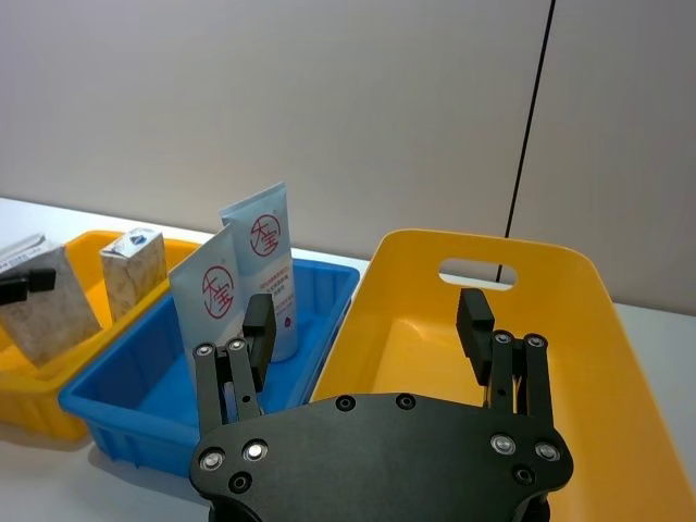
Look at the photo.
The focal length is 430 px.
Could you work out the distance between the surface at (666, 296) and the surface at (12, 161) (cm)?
100.3 cm
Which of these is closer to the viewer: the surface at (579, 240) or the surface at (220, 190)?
The surface at (579, 240)
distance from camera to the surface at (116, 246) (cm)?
43.1 cm
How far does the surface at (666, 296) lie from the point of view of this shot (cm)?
47.8 cm
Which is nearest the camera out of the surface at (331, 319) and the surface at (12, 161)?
The surface at (331, 319)
